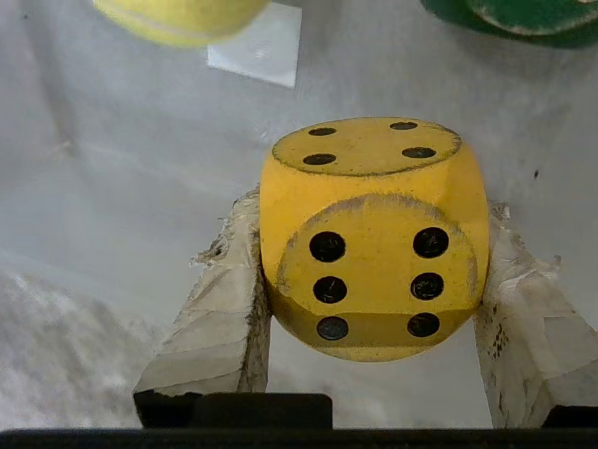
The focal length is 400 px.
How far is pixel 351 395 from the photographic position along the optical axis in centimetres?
28.0

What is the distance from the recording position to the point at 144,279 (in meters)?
0.295

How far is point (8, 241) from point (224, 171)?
227 millimetres

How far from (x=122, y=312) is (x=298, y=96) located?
0.788 feet

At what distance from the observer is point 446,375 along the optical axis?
236 mm

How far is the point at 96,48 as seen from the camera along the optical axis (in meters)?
0.206

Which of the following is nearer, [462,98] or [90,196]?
[462,98]

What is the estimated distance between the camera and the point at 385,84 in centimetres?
16.3

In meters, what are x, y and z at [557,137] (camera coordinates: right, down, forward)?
(0.101, -0.034, 0.148)

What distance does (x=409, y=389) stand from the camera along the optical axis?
0.834ft

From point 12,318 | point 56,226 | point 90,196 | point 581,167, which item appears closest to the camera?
point 581,167

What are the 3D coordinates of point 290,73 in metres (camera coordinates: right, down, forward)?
(-0.003, -0.065, 0.174)

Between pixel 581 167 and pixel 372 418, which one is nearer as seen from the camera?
pixel 581 167

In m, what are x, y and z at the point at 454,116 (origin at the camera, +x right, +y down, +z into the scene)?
(0.064, -0.044, 0.159)

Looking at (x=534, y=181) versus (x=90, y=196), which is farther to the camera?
(x=90, y=196)

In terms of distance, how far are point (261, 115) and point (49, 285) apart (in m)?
0.264

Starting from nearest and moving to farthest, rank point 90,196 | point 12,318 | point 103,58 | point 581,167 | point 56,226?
point 581,167 < point 103,58 < point 90,196 < point 56,226 < point 12,318

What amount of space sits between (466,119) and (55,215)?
276 millimetres

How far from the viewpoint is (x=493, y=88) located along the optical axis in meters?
0.148

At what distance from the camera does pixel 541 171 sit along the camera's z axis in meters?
0.156

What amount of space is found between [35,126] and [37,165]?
30 mm

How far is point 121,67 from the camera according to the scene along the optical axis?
0.206m

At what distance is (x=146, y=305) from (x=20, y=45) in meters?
0.181
